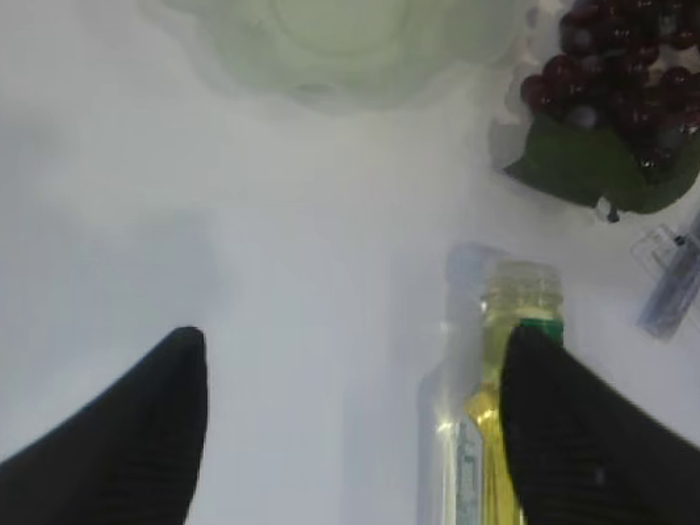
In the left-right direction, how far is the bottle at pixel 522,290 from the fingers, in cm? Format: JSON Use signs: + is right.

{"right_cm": 8.7}

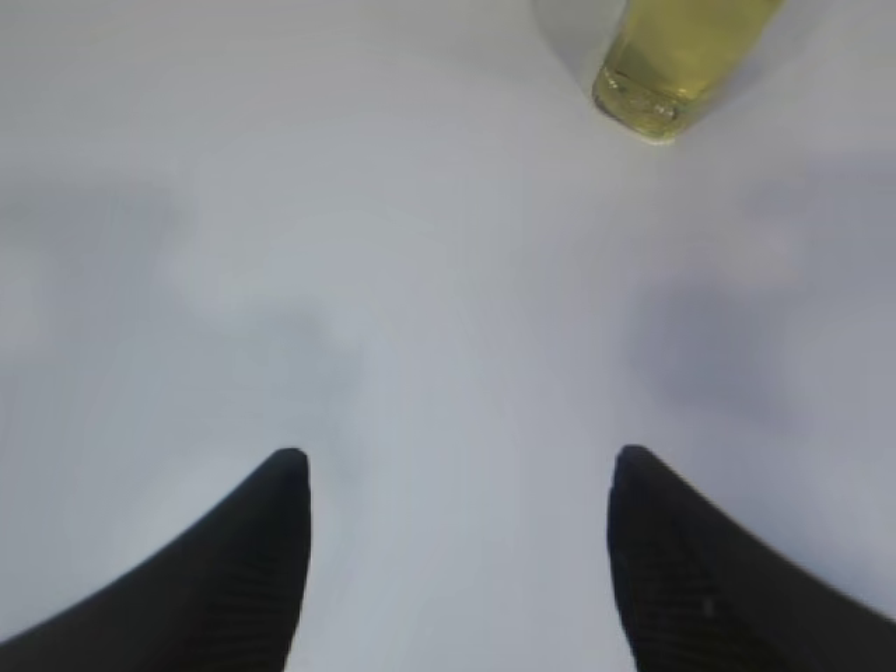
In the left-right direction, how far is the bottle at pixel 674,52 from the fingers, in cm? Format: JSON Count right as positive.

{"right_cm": 10.5}

